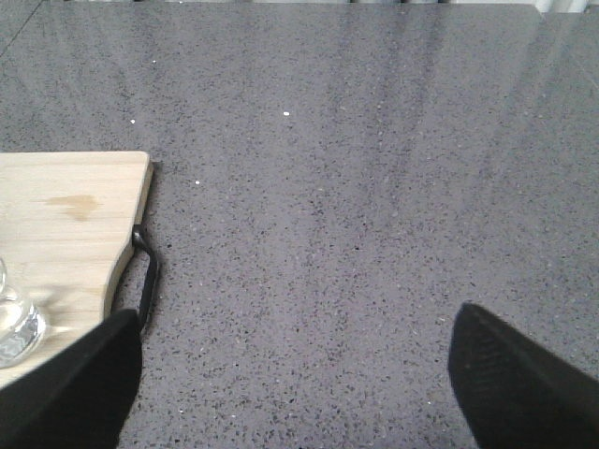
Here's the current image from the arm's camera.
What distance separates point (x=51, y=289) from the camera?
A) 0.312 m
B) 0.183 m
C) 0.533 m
A
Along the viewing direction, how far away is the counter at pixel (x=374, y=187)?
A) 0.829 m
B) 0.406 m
B
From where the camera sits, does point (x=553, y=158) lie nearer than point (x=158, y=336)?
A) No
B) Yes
A
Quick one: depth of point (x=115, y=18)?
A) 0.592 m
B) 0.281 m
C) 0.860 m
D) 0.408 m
A
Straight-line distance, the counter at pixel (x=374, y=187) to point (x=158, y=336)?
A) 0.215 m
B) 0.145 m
A
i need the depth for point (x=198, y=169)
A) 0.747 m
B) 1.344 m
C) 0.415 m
C
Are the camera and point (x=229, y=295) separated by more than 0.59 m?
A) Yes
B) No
B
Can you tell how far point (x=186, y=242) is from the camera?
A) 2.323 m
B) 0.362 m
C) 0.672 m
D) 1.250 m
B
